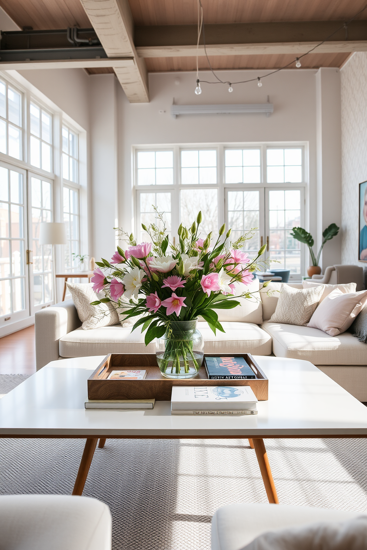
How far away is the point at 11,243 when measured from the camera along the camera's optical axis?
503 centimetres

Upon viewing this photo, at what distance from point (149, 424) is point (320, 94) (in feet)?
23.2

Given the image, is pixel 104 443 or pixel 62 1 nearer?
pixel 104 443

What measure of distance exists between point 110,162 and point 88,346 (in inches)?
201

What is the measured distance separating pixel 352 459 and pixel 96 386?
4.36ft

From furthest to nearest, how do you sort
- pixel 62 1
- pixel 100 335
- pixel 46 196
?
1. pixel 46 196
2. pixel 62 1
3. pixel 100 335

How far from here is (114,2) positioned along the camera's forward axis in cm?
383

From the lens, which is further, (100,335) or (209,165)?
(209,165)

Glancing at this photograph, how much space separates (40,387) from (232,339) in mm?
1465

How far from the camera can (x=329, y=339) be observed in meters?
2.62

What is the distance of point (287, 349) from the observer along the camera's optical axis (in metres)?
2.57

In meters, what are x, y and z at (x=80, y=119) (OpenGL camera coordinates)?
(-1.74, 2.64, -6.69)

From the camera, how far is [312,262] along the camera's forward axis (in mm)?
7207

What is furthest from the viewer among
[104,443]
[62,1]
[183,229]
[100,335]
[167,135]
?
[167,135]

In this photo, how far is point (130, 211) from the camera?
23.8 ft

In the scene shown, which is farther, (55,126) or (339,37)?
(55,126)

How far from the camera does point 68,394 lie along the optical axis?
60.5 inches

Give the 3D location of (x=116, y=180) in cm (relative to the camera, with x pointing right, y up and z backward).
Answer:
(-122, 173, -716)

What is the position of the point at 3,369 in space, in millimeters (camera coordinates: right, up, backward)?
(-1541, -808, -3381)

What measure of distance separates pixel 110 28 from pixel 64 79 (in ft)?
7.02

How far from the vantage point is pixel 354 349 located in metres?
2.53

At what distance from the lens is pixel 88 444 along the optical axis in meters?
1.51

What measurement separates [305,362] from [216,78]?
642 cm
